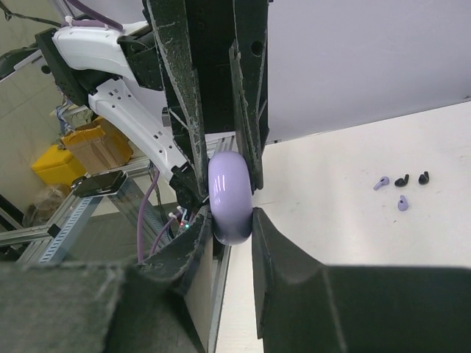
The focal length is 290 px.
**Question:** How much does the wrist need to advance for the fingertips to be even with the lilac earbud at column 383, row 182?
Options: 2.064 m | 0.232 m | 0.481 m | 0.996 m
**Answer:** 0.232 m

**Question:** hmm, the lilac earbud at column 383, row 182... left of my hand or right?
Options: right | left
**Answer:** right

